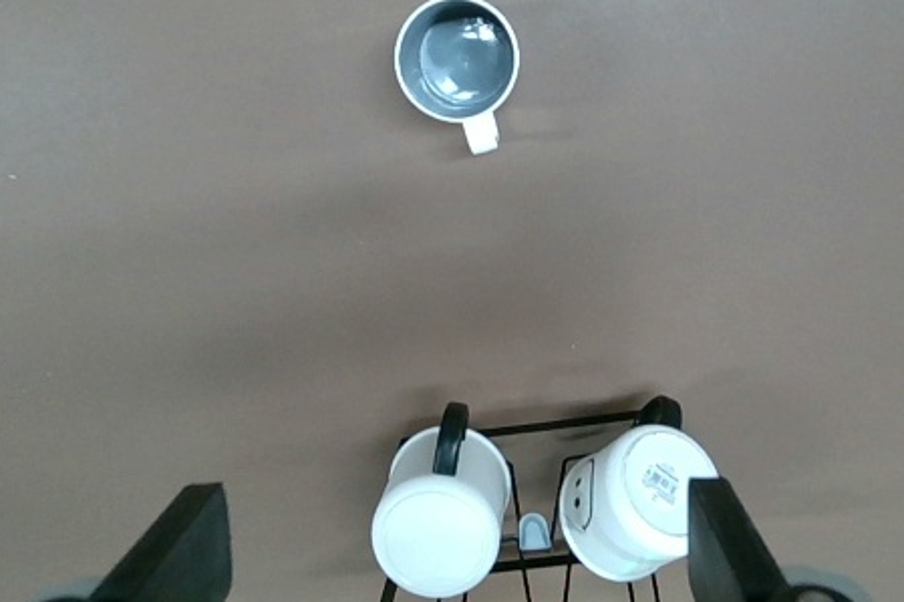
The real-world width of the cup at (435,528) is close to 7.9cm.
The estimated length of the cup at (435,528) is 11.4cm.
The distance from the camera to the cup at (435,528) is 50.6cm.
